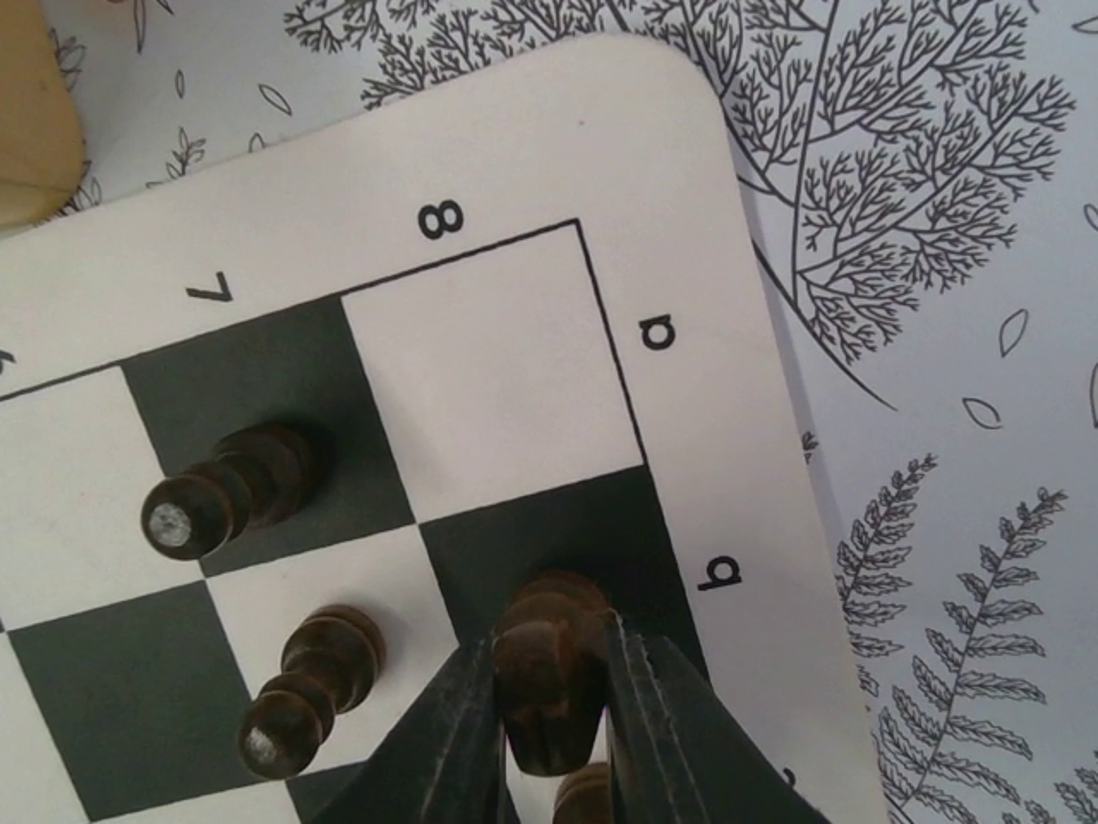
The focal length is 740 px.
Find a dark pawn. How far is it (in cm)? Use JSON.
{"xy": [331, 660], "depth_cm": 10.8}
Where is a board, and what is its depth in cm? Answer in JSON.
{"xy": [448, 284], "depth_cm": 10.8}
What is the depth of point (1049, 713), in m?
0.115
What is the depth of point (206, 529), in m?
0.090
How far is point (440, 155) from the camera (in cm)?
10.5
